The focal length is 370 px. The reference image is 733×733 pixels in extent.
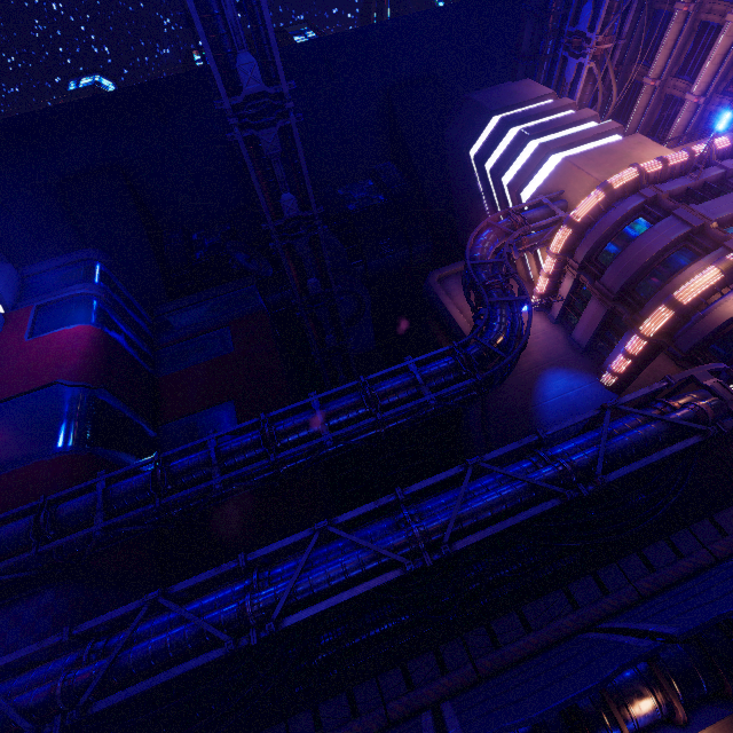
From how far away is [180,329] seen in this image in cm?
3594

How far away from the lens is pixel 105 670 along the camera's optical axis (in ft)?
31.0

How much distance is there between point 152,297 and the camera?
171ft

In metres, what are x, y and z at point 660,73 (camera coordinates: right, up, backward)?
(26.48, 26.37, -33.03)

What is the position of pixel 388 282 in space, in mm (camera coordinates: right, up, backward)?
(3852, 14521, -63219)

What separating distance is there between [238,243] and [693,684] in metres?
45.3

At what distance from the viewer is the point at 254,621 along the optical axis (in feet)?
32.4

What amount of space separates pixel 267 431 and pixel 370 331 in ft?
101

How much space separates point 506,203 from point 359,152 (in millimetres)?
43169

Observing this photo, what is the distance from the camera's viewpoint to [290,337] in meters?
58.5

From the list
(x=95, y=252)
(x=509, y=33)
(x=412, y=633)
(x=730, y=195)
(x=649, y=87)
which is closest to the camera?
(x=412, y=633)

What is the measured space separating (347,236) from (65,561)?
174ft

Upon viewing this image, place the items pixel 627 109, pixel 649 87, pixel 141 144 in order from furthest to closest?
pixel 141 144 → pixel 627 109 → pixel 649 87

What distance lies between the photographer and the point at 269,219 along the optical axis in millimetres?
16984

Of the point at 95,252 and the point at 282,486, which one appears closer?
the point at 282,486

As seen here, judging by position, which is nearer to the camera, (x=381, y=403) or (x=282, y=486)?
(x=381, y=403)

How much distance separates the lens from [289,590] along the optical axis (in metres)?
10.0

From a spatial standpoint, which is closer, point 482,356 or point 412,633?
point 412,633

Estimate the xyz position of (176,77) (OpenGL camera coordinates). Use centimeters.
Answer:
(-2851, 4350, -5512)

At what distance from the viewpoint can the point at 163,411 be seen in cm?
3008

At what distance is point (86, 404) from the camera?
22609 mm

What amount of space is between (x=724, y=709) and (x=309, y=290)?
840 inches

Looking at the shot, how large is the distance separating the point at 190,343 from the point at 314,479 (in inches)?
737
